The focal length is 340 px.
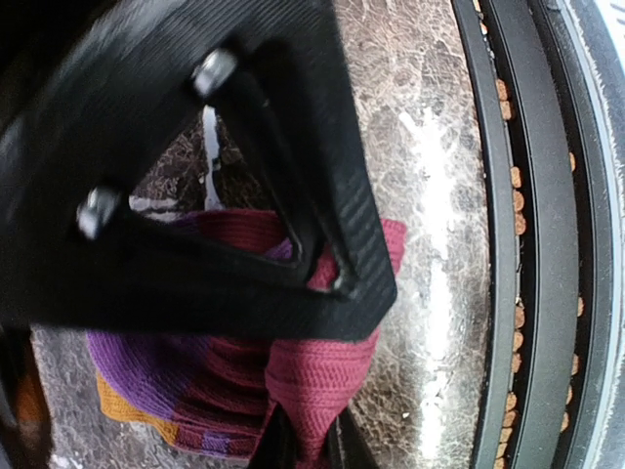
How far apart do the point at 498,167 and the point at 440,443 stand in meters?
0.101

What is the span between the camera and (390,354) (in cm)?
10.3

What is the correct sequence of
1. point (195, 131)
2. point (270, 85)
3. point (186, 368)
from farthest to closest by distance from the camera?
point (195, 131) > point (186, 368) > point (270, 85)

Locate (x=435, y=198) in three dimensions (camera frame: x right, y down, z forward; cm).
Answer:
(4.3, -1.2, 10.5)

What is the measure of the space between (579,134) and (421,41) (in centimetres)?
7.5

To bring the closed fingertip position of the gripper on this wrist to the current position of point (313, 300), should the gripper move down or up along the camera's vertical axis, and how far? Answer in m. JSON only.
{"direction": "up", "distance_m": 0.040}

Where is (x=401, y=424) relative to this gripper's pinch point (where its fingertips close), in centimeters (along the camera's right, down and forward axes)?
(3.2, 1.4, 1.0)

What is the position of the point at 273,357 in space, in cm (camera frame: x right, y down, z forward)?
(-0.7, 2.9, 7.8)

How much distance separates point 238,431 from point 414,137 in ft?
0.370

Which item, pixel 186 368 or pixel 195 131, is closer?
pixel 186 368

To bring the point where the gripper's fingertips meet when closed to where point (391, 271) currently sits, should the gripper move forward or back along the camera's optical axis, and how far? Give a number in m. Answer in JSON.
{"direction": "back", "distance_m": 0.021}

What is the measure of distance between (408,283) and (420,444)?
5.9 centimetres

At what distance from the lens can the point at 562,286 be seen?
9.6 centimetres

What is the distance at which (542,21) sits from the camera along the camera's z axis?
0.104 m

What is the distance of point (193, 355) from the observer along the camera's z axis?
3.81 inches

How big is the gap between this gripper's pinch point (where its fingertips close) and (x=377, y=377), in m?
0.026

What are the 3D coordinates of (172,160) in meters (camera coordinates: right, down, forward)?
(-0.050, -0.028, 0.118)

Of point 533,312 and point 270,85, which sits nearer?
point 270,85

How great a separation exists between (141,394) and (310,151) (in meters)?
0.091

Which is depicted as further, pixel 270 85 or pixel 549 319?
pixel 549 319

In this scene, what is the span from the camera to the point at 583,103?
98 millimetres

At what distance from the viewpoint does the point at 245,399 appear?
0.093 meters

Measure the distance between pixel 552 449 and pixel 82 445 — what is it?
21.0 centimetres

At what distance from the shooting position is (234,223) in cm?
9.6

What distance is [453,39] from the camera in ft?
0.354

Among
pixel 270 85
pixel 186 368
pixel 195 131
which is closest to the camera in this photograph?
pixel 270 85

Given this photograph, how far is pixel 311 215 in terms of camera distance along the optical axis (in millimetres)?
60
